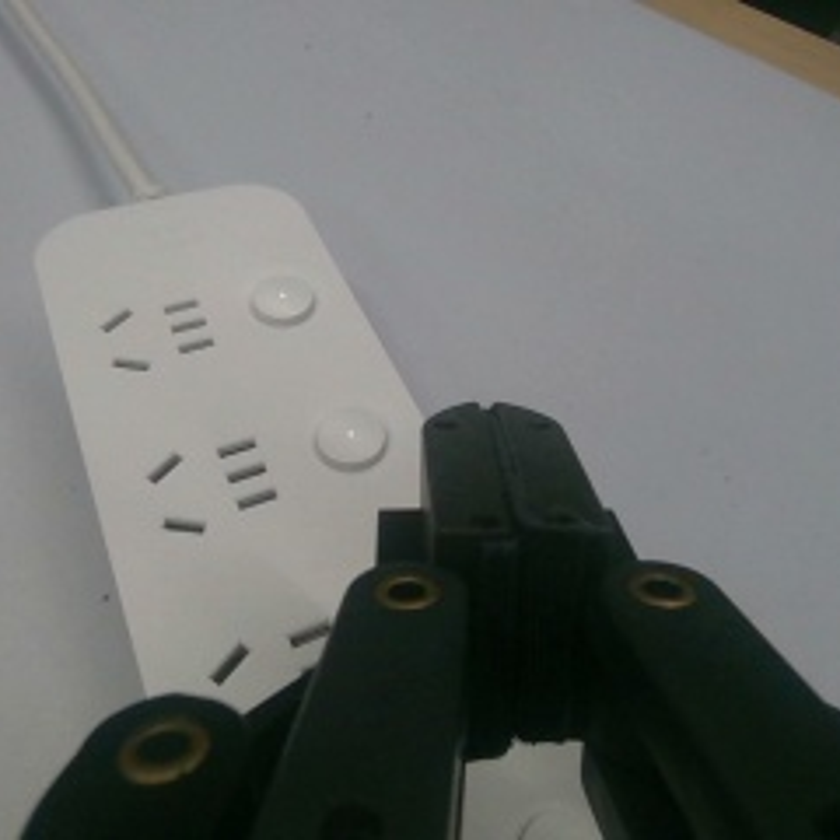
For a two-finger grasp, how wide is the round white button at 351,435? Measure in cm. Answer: 1.4 cm
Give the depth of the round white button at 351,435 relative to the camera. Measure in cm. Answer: 15.4 cm
